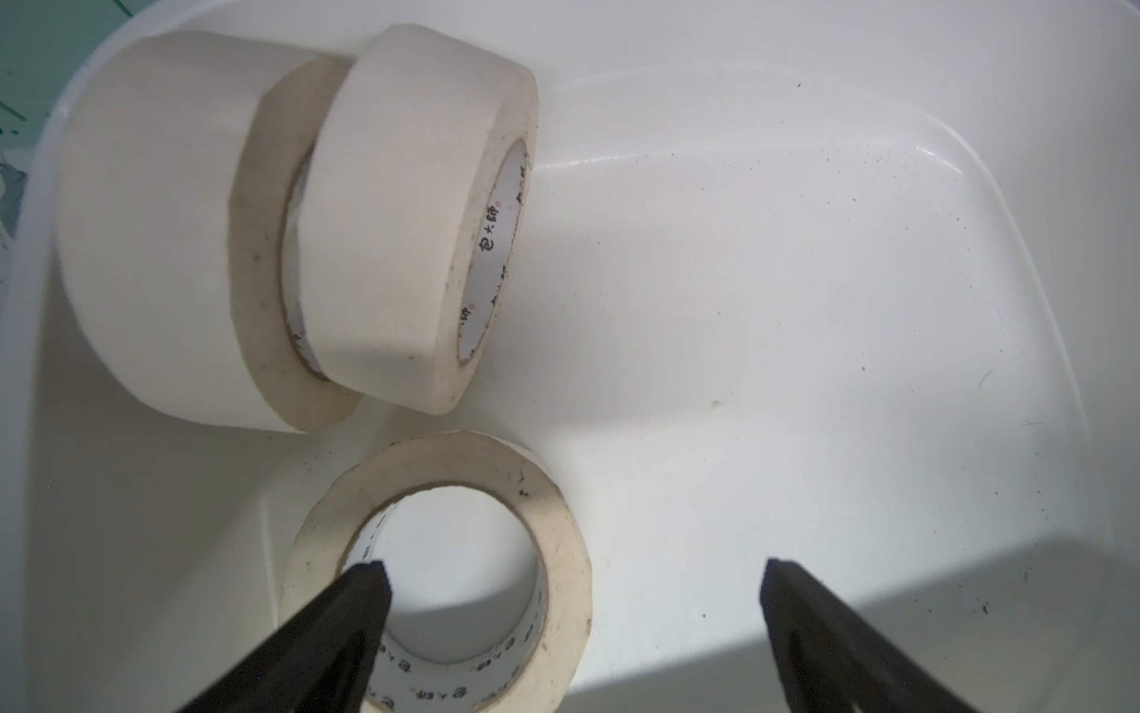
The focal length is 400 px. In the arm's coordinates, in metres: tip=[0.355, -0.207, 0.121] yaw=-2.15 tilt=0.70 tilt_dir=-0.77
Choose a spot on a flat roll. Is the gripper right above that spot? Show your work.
Flat roll: pixel (556, 531)
Going straight down, the gripper lands at: (544, 526)
Error right in the picture ≈ 0.004 m
Error up in the picture ≈ -0.002 m
Picture right, in the arm's axes = (cos(yaw), sin(yaw)) = (cos(-2.15), sin(-2.15)) = (-0.547, -0.837)
Picture up, in the arm's axes = (-sin(yaw), cos(yaw)) = (0.837, -0.547)
Move = error right × picture right + error up × picture up = 0.004 × (-0.547, -0.837) + (-0.002) × (0.837, -0.547) = (-0.004, -0.002) m
Goal = tip + move = (0.355, -0.207) + (-0.004, -0.002) = (0.351, -0.209) m
Length of the move = √((-0.004)² + (-0.002)²) = 0.004 m
Lined up (within 0.02 m)? 0.004 < 0.02, so yes
